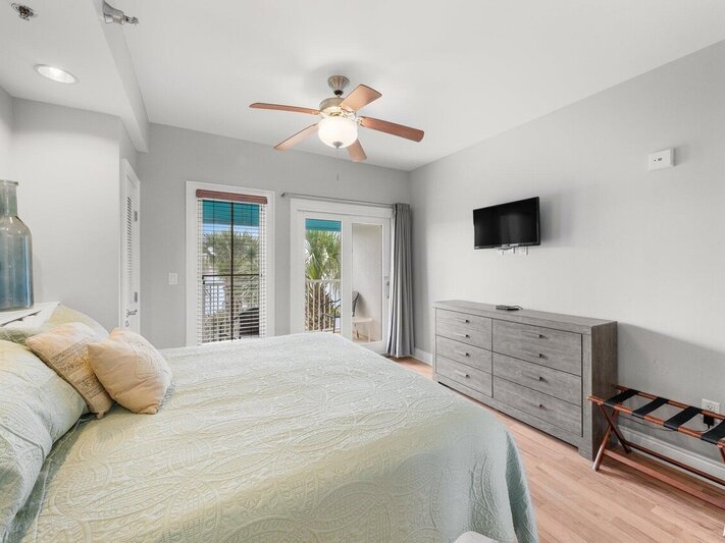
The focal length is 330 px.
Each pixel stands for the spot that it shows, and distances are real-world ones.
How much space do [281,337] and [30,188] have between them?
1874 millimetres

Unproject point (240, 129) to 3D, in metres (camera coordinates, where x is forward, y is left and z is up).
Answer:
(3.26, 1.22, 1.41)

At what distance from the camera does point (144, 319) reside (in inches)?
122

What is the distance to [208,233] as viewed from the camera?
11.2ft

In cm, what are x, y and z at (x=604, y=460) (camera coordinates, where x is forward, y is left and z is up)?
(229, -166, -131)

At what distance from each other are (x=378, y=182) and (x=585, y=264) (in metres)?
2.59

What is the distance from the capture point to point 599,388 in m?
2.32

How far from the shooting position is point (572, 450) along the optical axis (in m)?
2.39

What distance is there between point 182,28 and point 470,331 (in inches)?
122

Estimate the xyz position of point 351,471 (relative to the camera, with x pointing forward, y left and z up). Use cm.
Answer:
(100, 3, -61)

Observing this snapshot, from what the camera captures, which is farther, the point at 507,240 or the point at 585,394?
the point at 507,240

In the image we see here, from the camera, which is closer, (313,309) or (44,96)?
(44,96)

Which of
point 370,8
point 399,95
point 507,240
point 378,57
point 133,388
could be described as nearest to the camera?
point 133,388

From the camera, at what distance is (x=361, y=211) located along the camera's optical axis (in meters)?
4.28

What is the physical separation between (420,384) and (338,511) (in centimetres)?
77

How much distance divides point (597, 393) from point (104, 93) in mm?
3759

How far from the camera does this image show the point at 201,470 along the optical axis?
94cm

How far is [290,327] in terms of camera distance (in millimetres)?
3803

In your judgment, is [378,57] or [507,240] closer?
[378,57]

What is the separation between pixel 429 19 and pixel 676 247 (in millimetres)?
2129

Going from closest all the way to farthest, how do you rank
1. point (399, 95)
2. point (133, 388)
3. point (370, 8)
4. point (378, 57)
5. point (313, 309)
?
1. point (133, 388)
2. point (370, 8)
3. point (378, 57)
4. point (399, 95)
5. point (313, 309)

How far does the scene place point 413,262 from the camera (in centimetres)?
458

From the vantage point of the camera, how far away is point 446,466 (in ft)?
3.74
